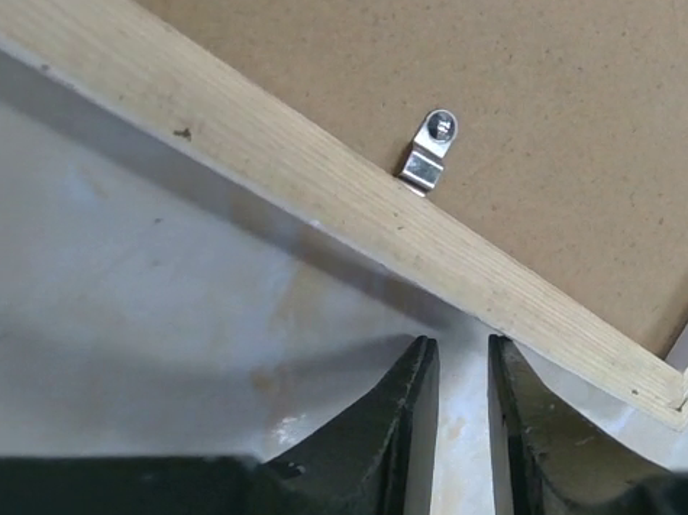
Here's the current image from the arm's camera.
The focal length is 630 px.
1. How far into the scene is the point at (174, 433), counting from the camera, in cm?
13.8
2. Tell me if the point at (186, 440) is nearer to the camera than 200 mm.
yes
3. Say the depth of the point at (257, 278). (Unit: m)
0.134
